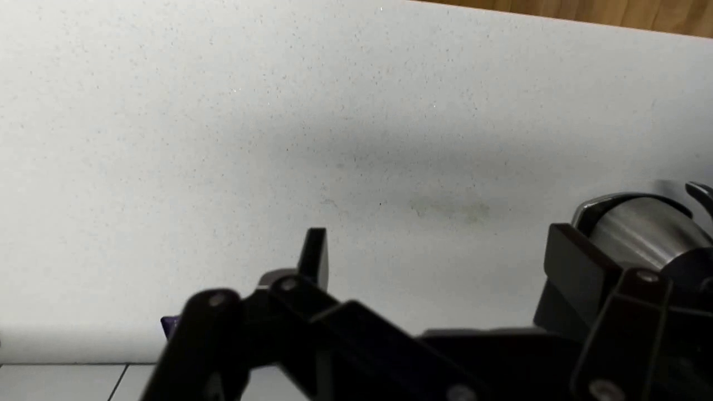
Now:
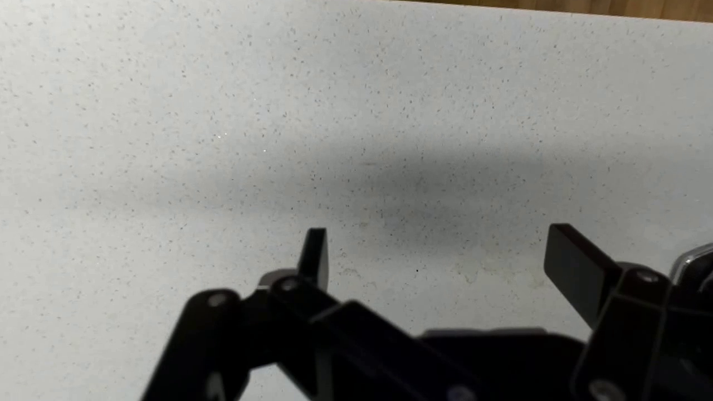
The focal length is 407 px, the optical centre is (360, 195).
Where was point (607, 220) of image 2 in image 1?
[527, 171]
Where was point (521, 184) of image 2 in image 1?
[462, 139]
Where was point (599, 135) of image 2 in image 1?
[521, 105]
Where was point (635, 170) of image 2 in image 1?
[549, 133]
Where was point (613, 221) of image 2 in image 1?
[531, 172]
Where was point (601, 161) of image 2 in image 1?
[523, 125]
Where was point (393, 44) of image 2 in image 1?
[367, 27]
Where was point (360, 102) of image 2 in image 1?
[341, 71]
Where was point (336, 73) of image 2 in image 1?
[324, 47]
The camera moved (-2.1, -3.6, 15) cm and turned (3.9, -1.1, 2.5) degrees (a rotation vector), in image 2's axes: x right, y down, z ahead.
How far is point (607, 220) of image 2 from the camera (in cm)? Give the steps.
Same point in image 1: (527, 171)
Lens distortion: small
Corrected for the turn = (527, 171) rotated by (-3.9, 1.1, -2.5) degrees = (535, 191)
Shift in x = 535 − 607 = -72 px
Pixels from centre = 535 − 360 = 175 px
Depth = (focal length × move right − pixels from centre × move ahead) / shift = (407 × (-2.1) − 175 × 15) / (-72) = (-854.7 − 2625) / (-72) = -3479.7 / (-72) = 48.3 cm
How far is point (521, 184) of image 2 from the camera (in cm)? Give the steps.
Same point in image 1: (462, 139)
Lens distortion: small
Corrected for the turn = (462, 139) rotated by (-3.9, 1.1, -2.5) degrees = (468, 162)
Shift in x = 468 − 521 = -53 px
Pixels from centre = 468 − 360 = 108 px
Depth = (focal length × move right − pixels from centre × move ahead) / shift = (407 × (-2.1) − 108 × 15) / (-53) = (-854.7 − 1620) / (-53) = -2474.7 / (-53) = 46.7 cm
